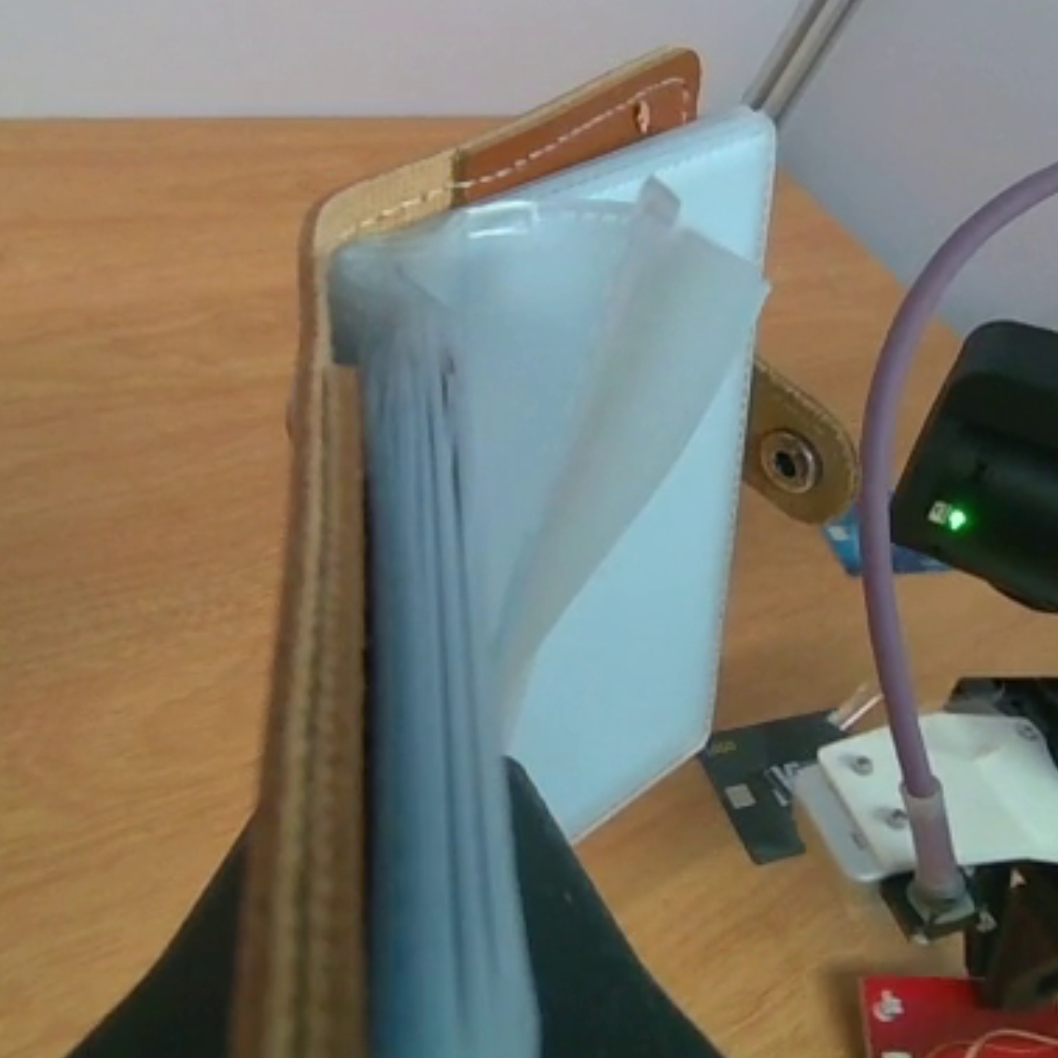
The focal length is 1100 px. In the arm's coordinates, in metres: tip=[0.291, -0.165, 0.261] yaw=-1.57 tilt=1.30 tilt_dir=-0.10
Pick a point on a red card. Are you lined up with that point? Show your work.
Red card: pixel (947, 1053)
Going straight down, the gripper lands at: (401, 819)
Gap right in the image ~ 0.273 m
Gap up in the image ~ 0.083 m (measured in the arm's xy plane; from this camera angle, the point appears below the landing spot)
Image right, in the arm's axes = (cos(yaw), sin(yaw)) = (cos(-1.57), sin(-1.57)) = (0.001, -1.000)
Image up, in the arm's axes = (-sin(yaw), cos(yaw)) = (1.000, 0.001)
Move = gap right * image right + gap up * image up = 0.273 * (0.001, -1.000) + 0.083 * (1.000, 0.001) = (0.083, -0.273) m
Goal = tip + move = (0.291, -0.165) + (0.083, -0.273) = (0.374, -0.438) m
Length of the move = sqrt(0.083**2 + (-0.273)**2) = 0.285 m
Lined up (within 0.02 m)? 0.285 >= 0.02, so no
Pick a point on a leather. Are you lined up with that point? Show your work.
Leather: pixel (656, 102)
Going straight down, the gripper lands at: (401, 819)
Gap right in the image ~ 0.015 m
Gap up in the image ~ 0.068 m
Image right, in the arm's axes = (cos(yaw), sin(yaw)) = (cos(-1.57), sin(-1.57)) = (0.001, -1.000)
Image up, in the arm's axes = (-sin(yaw), cos(yaw)) = (1.000, 0.001)
Move = gap right * image right + gap up * image up = 0.015 * (0.001, -1.000) + 0.068 * (1.000, 0.001) = (0.068, -0.015) m
Goal = tip + move = (0.291, -0.165) + (0.068, -0.015) = (0.359, -0.180) m
Length of the move = sqrt(0.068**2 + (-0.015)**2) = 0.070 m
Lined up (within 0.02 m)? 0.070 >= 0.02, so no
